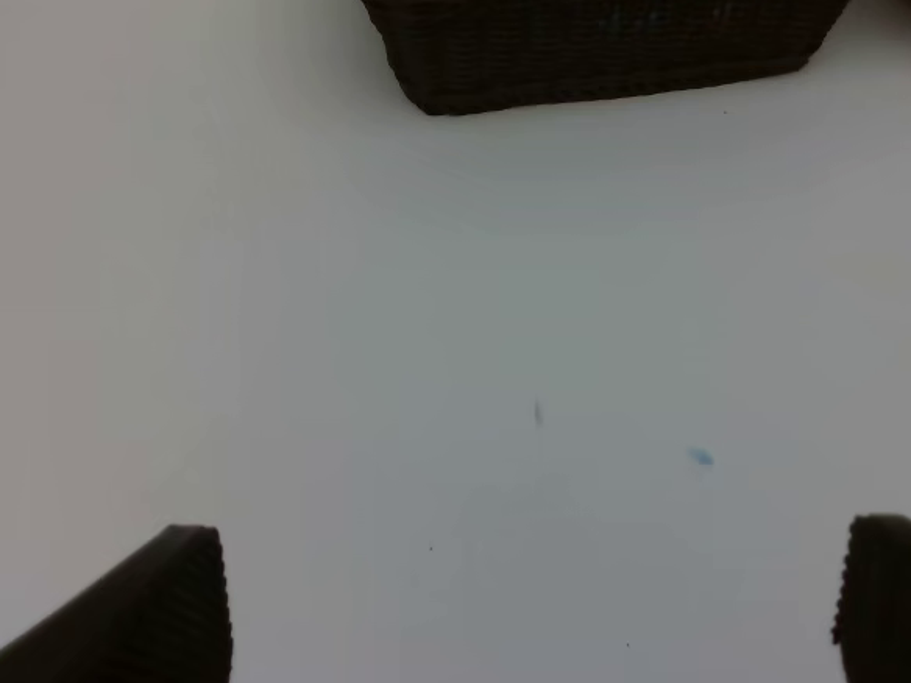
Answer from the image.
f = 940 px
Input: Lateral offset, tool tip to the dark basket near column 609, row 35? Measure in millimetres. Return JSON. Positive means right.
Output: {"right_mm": 54}
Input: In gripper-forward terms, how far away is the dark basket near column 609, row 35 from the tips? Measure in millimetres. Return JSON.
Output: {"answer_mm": 431}
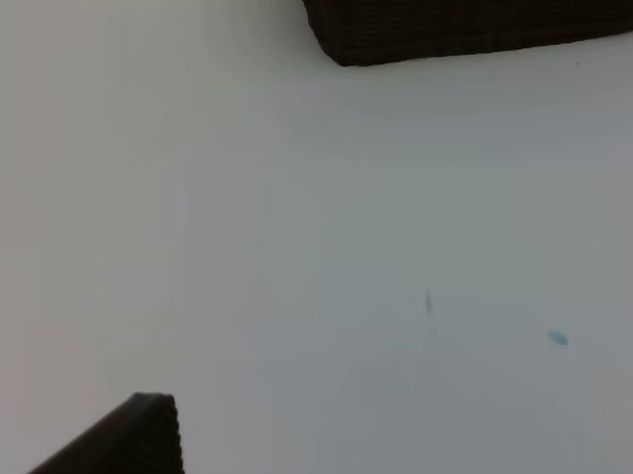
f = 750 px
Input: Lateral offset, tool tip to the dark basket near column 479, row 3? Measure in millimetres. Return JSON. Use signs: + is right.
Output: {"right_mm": 50}
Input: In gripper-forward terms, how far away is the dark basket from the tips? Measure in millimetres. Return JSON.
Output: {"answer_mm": 430}
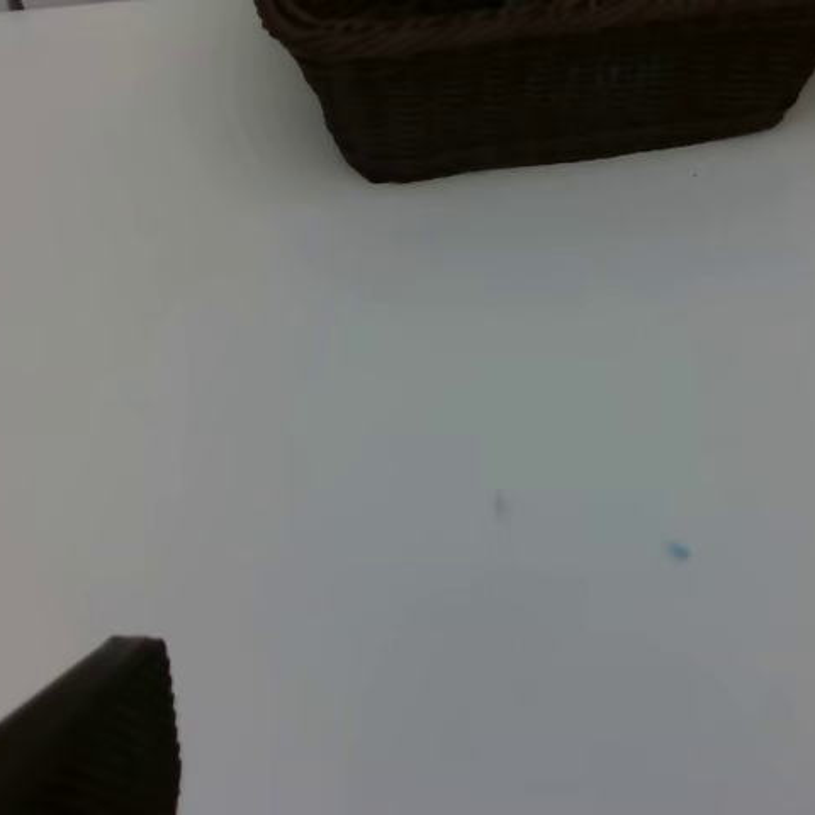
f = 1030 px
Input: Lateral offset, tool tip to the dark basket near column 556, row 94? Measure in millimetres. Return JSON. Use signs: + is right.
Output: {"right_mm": 37}
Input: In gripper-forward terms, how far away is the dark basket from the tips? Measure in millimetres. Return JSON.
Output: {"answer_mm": 430}
